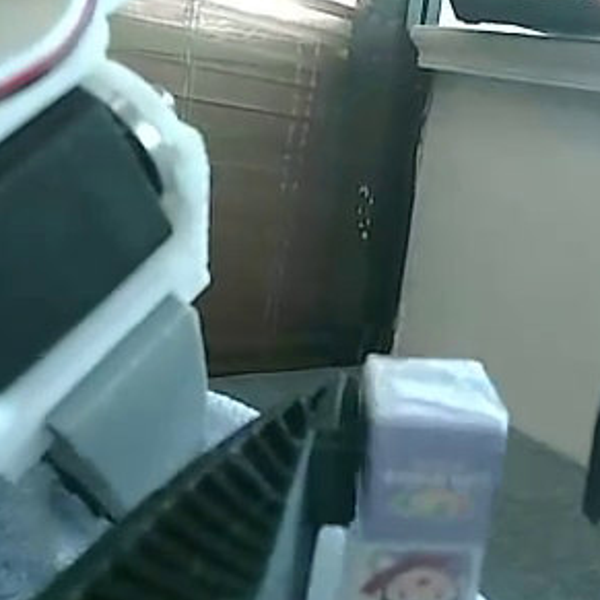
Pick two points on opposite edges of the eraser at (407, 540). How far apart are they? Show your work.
Physical span ~ 1.8 cm
Opposite edges: (350, 534), (483, 550)
Apparent span = sqrt((483 - 350)**2 + (550 - 534)**2) = 134 px
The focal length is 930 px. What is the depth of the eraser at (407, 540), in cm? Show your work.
Distance from the camera = focal length * physical span / apparent span = 930 * 1.8 / 134 = 12.5 cm
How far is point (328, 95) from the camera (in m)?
0.728
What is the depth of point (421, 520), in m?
0.120
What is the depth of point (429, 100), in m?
0.758
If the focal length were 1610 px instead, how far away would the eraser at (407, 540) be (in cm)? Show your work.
Distance from the camera = focal length * physical span / apparent span = 1610 * 1.8 / 134 = 21.6 cm
